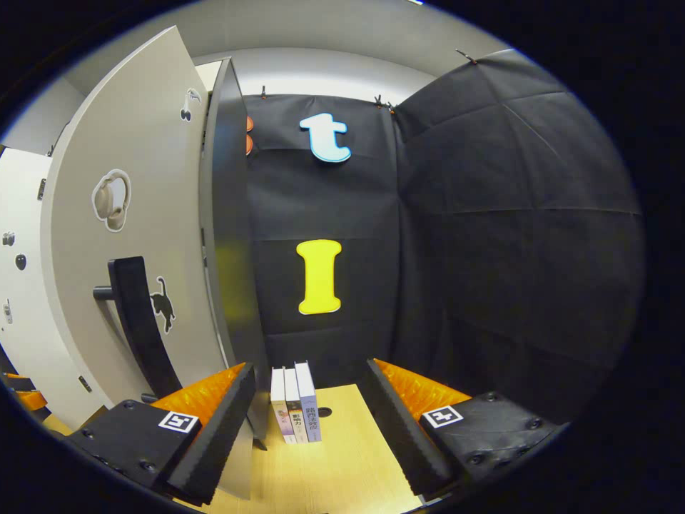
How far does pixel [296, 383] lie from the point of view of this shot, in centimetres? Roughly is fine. Estimated at 46 centimetres.
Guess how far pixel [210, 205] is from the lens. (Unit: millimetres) The camera is 279 millimetres from pixel [210, 205].
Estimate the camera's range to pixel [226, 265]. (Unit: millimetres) The camera is 333 millimetres from pixel [226, 265].
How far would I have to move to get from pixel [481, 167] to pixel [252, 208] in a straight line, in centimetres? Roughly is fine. I get 78 centimetres.
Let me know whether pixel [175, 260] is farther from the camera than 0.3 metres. no
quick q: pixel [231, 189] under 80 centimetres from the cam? yes
